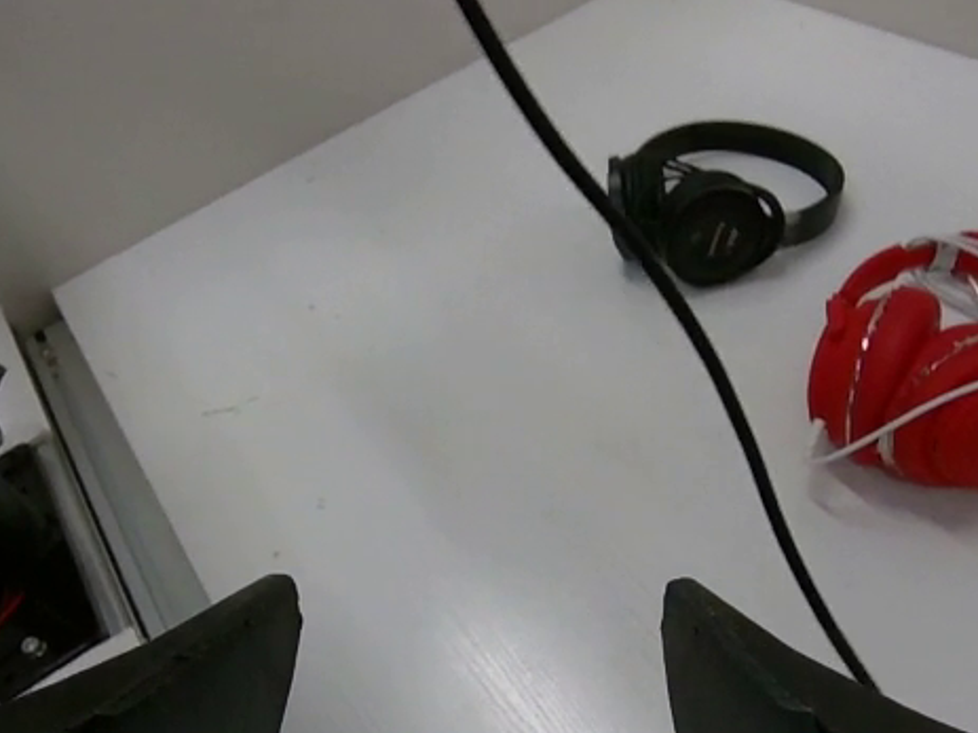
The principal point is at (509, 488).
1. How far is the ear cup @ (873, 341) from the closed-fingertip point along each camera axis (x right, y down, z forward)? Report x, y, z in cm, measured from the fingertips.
18.0, -8.9, 24.4
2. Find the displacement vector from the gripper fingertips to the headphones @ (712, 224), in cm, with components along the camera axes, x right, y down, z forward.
13.2, -18.2, 36.2
